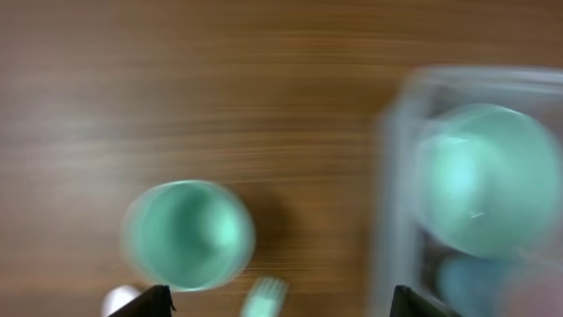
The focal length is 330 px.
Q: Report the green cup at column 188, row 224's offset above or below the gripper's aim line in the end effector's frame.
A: Move the gripper 7.6 centimetres down.
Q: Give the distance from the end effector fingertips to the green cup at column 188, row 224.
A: The gap is 18.9 centimetres.
